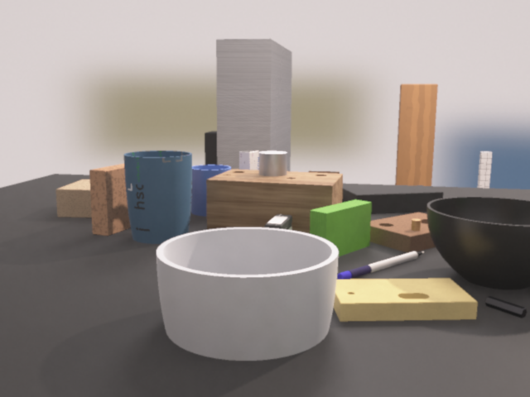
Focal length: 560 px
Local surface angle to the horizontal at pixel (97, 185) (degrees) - 90 degrees
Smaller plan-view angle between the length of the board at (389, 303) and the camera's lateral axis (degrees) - 3 degrees
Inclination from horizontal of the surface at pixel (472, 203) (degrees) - 87 degrees
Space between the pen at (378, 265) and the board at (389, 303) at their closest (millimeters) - 31 mm
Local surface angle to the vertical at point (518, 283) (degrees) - 47 degrees
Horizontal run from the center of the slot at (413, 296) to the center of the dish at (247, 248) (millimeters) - 129 mm
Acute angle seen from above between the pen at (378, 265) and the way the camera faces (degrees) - 49 degrees
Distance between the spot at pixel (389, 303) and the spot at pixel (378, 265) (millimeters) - 119 mm
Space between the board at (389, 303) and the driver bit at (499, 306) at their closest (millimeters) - 18 mm
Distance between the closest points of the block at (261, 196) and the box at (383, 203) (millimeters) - 48 mm
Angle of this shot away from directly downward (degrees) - 79 degrees
